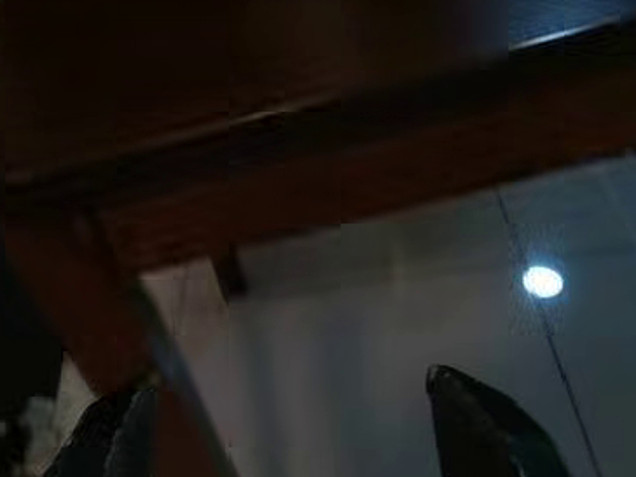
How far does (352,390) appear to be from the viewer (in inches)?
37.54

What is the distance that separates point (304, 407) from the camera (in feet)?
3.084

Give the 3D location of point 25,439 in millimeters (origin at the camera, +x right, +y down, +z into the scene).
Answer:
(-371, 255, 848)

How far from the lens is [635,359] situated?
942 millimetres

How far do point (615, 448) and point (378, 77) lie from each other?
780 mm

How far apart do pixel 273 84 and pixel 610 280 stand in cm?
94.5

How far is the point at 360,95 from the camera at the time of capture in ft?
0.651

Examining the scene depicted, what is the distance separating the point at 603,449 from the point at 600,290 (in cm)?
25.9

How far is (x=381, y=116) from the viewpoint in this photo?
0.202m

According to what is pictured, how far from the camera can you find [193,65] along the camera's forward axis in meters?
0.228

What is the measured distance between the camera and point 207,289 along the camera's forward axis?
3.773 ft

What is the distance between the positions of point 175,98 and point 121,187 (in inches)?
1.25

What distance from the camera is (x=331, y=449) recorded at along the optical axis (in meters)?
0.887

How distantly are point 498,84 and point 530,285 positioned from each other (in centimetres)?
90.0

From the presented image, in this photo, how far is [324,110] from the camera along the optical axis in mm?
199

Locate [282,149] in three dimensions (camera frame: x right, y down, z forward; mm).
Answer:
(-11, -25, 204)

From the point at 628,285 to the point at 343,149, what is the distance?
3.059 feet

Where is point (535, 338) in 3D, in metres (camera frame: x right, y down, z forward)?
(0.289, 0.136, 0.985)
